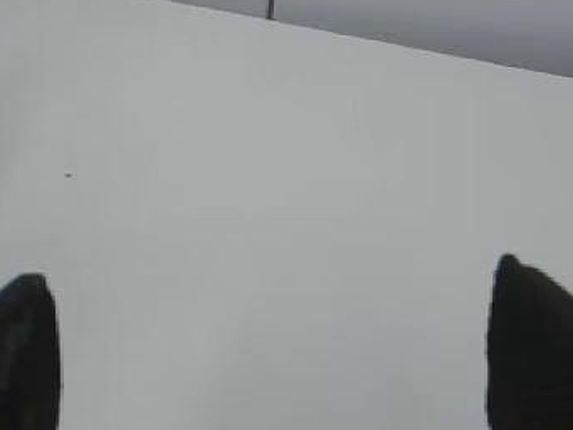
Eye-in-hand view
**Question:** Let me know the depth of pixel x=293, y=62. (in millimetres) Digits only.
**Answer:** 560

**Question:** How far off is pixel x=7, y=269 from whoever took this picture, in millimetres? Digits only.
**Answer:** 395

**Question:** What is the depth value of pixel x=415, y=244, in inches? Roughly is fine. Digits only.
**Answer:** 17

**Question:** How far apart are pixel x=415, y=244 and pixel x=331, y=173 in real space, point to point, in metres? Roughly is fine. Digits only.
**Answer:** 0.07

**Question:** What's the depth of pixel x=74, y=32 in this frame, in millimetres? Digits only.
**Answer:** 555

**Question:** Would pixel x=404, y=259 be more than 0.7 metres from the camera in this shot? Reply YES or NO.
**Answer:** NO

